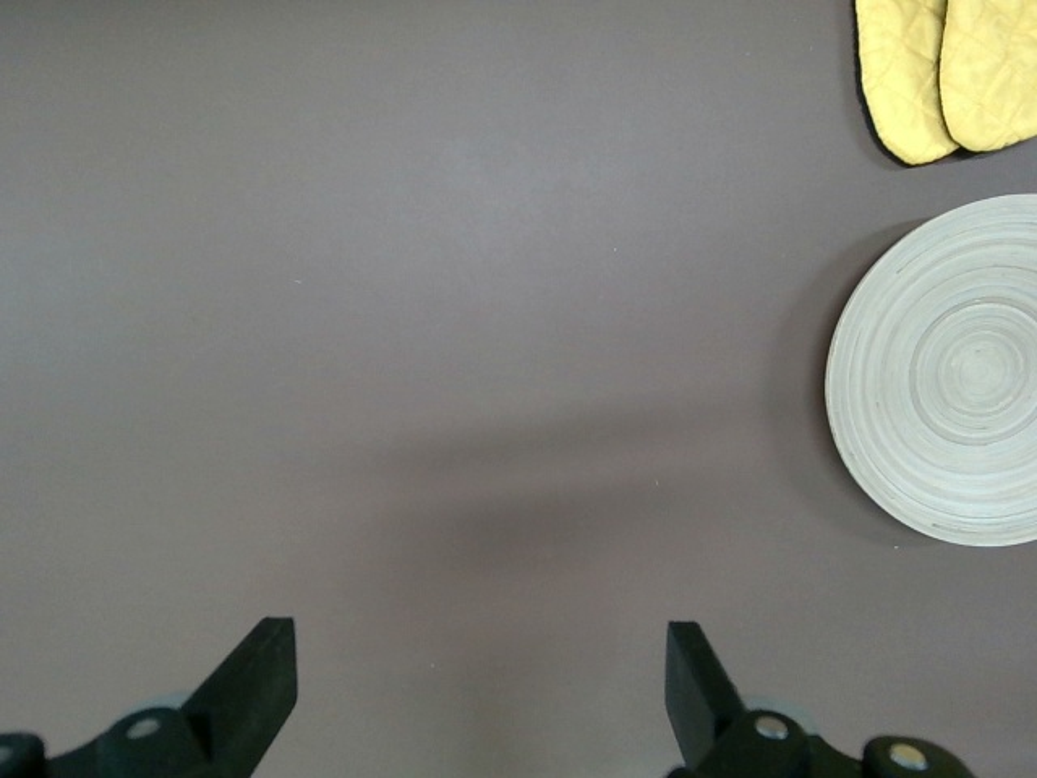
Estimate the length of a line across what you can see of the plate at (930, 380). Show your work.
Actual size ≈ 27.0 cm
Opposite edges: (930, 221), (930, 535)
Size in pixels = 535 − 221 = 314 px
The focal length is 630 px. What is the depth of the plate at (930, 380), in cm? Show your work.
Depth = focal length × actual size ÷ size in pixels = 630 × 27.0 ÷ 314 = 54.2 cm
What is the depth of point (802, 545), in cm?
58.2
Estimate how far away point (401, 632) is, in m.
0.600
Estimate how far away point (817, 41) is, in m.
0.514
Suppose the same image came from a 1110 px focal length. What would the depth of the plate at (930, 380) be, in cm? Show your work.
Depth = focal length × actual size ÷ size in pixels = 1110 × 27.0 ÷ 314 = 95.4 cm
